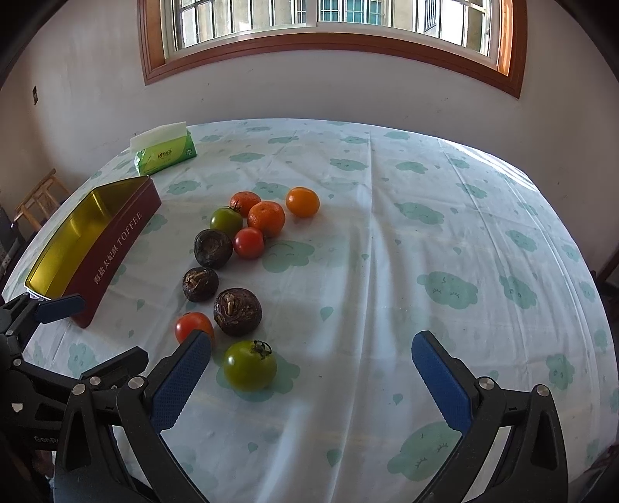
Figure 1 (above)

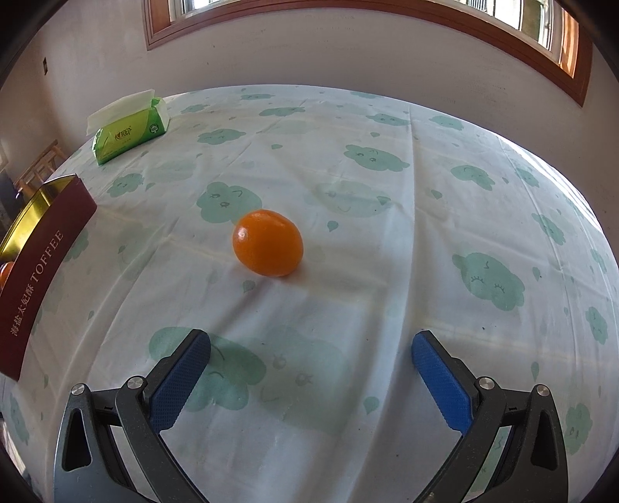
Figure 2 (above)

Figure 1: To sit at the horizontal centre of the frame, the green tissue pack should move right.
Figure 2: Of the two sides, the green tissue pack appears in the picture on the left.
